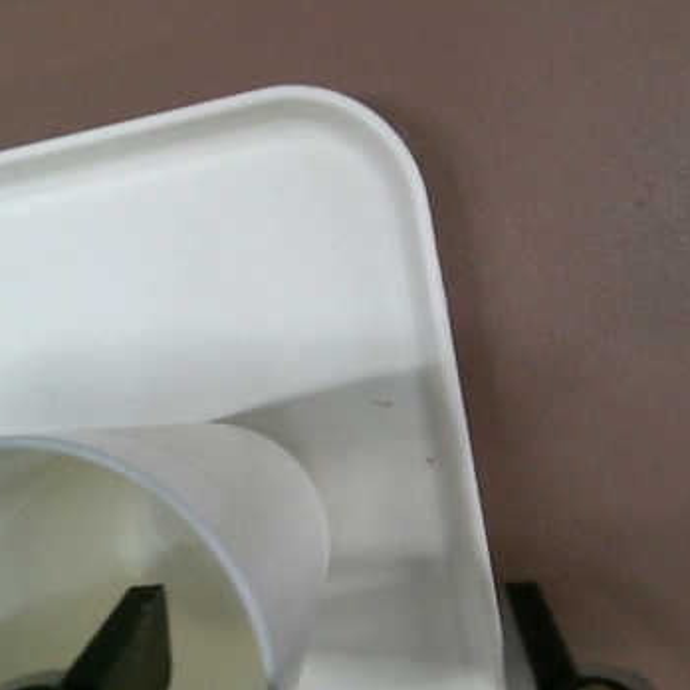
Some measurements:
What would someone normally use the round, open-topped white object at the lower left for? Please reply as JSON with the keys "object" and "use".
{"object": "cup", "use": "holding drinks"}
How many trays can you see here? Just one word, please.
One
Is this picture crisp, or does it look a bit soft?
It looks a bit soft and slightly grainy, without crisp detail.
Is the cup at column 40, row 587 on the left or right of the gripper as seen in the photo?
left
